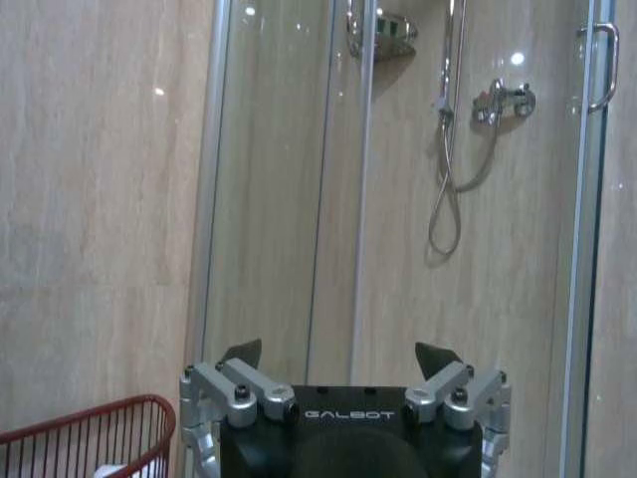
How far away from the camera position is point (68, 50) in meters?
0.620

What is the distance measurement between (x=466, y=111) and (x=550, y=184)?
1.178 ft

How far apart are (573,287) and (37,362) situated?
42.36 inches

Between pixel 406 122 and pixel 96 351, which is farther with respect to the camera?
pixel 406 122

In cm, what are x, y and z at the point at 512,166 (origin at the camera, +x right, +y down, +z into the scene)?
(68.8, -20.4, 114.1)

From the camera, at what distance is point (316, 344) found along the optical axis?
631mm

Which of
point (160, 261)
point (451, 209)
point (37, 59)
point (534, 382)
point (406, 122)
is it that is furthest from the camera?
point (406, 122)

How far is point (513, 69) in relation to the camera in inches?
45.90

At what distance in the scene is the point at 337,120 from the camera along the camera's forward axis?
2.128ft

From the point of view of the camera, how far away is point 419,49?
4.486 ft

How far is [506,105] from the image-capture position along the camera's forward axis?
3.707 ft

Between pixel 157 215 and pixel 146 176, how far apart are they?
0.070m

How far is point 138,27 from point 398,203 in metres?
1.008

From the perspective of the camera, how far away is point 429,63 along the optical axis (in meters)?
1.339

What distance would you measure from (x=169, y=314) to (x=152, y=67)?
432mm

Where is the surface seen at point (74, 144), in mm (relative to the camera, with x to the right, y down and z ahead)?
(-474, -144, 634)

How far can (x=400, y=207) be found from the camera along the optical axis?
1361 millimetres

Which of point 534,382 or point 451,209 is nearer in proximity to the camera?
point 534,382

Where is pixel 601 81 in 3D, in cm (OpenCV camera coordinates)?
(63.3, -27.1, 71.6)

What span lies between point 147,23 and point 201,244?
39.3 centimetres

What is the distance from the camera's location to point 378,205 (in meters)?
1.419

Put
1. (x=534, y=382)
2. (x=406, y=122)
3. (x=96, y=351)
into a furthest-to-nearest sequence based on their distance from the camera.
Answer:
(x=406, y=122), (x=534, y=382), (x=96, y=351)

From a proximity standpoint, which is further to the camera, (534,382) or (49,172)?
(534,382)
